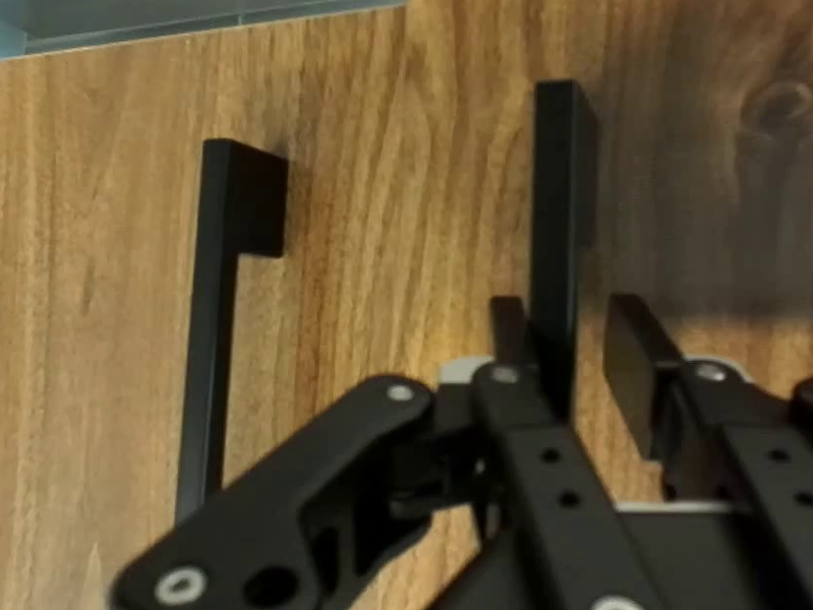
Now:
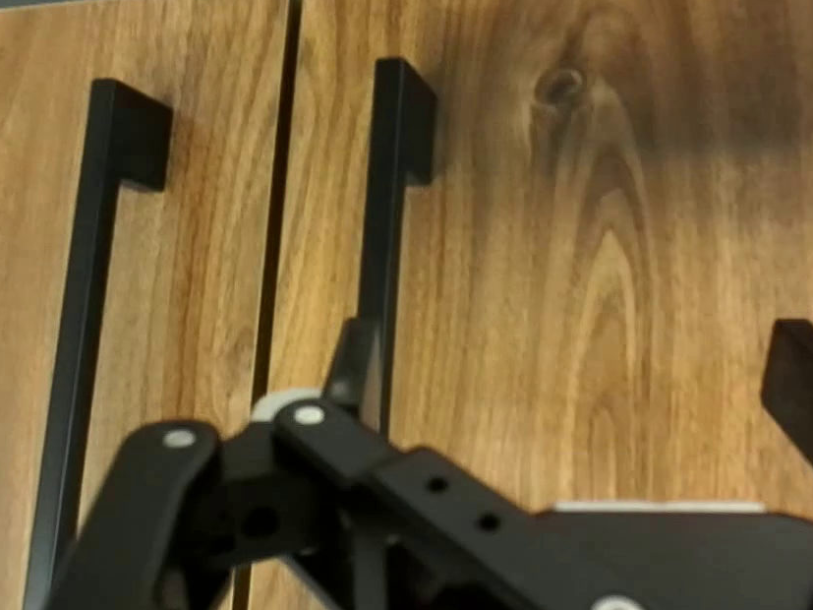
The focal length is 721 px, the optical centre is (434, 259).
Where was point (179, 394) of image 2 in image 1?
hidden
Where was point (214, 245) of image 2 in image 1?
[344, 320]
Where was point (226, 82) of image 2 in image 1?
[349, 126]
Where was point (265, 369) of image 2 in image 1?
hidden
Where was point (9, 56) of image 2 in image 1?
[104, 99]
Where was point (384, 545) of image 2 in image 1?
on the gripper
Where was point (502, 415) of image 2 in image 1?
hidden
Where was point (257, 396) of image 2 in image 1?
hidden
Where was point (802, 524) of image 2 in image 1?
on the gripper
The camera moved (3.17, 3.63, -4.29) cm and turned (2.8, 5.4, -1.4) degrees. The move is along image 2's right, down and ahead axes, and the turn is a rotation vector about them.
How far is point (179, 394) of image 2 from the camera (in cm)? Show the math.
In image 1: hidden, so can't triangulate
Depth ~ 27.1 cm
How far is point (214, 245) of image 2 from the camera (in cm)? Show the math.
In image 1: (344, 320)
Lens distortion: small
Corrected for the turn = (344, 320) rotated by (-2.8, -5.4, 1.4) degrees = (271, 354)
Parallax in y = 354 - 245 = 109 px
Pixels from centre = 354 - 259 = 95 px
Depth = (focal length * move down - pixels from centre * move ahead) / parallax = (721 * 3.63 - 95 * (-4.29)) / 109 = (2617.23 - (-407.55)) / 109 = 3024.78 / 109 = 27.8 cm
